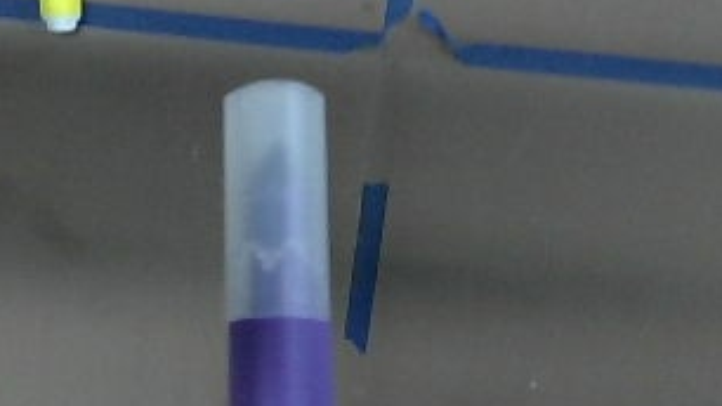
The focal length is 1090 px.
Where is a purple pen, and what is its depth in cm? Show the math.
Location: (277, 119)
Edges: (232, 400), (334, 396)
Size in the image = √((334 − 232)² + (400 − 396)²) = 102 px
Physical size ≈ 1.5 cm
Distance from the camera = focal length × physical size ÷ size in the image = 1090 × 1.5 ÷ 102 = 16.0 cm
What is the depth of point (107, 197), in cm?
44.5
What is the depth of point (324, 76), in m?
0.429
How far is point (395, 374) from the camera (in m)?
0.455
